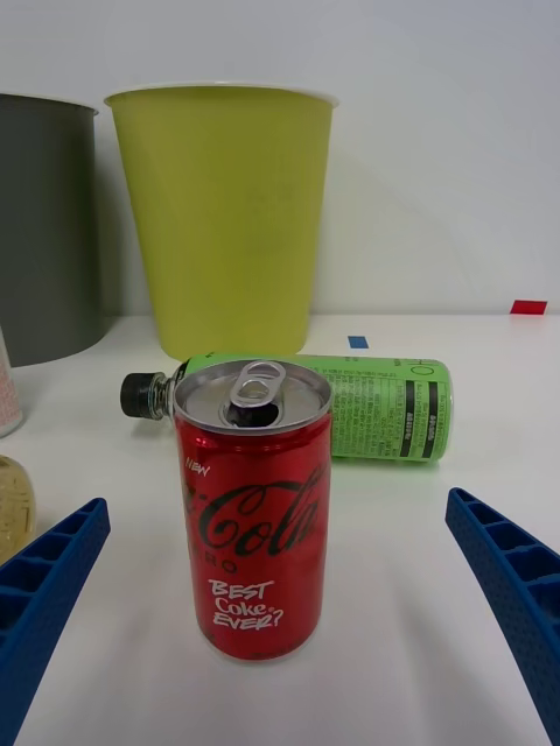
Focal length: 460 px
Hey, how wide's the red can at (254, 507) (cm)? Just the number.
4.9

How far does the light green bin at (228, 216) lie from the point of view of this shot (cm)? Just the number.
36.8

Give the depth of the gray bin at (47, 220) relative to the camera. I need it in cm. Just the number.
40.4

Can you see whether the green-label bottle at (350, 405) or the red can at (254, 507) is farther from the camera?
green-label bottle

